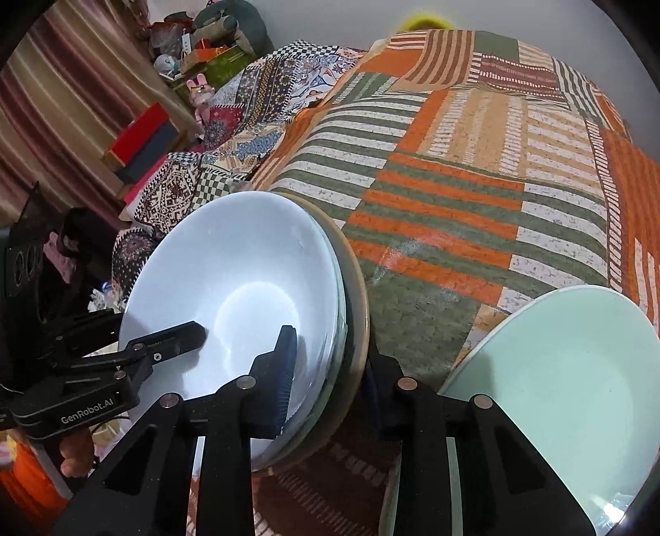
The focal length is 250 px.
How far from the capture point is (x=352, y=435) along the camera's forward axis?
12.0 cm

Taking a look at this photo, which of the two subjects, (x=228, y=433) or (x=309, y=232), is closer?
(x=228, y=433)

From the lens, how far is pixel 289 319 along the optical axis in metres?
0.140

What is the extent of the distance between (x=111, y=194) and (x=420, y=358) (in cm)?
162.8

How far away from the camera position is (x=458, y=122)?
0.633 ft

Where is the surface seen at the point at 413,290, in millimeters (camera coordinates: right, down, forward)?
(53, 9, 142)

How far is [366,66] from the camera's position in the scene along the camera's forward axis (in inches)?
16.02

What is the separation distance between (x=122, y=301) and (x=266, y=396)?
22.62 inches

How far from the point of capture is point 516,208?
134 mm

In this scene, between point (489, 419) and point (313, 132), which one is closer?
point (489, 419)

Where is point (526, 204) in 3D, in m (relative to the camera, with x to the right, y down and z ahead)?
(0.141, -0.048, 0.130)

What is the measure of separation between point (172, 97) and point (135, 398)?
1.703 meters

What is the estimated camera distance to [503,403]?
8.1 centimetres

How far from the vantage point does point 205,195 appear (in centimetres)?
50.4

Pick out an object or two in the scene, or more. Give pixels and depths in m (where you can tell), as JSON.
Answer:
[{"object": "blanket", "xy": [474, 165], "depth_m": 0.168}, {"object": "green plate", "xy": [569, 371]}]

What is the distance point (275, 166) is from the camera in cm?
30.3

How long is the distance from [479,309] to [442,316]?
0.071ft

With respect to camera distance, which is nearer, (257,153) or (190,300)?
(190,300)
